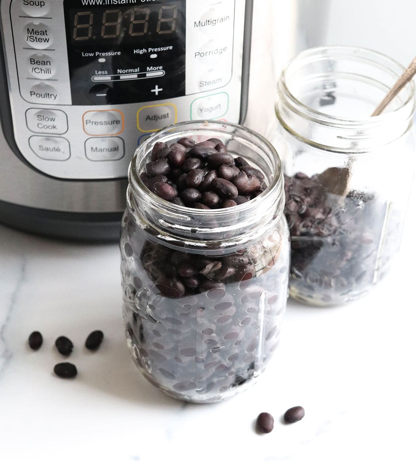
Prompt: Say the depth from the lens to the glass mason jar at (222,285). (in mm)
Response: I'd estimate 453mm.

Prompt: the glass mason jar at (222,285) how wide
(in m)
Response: Just about 0.079m.

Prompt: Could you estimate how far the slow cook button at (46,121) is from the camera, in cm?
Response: It's about 50.3cm away.

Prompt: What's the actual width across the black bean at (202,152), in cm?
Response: Somewhere near 0.7cm.

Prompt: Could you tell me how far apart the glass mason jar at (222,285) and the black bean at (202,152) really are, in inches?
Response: Approximately 2.6in.

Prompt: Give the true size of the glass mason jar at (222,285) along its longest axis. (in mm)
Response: Somewhere around 134mm.

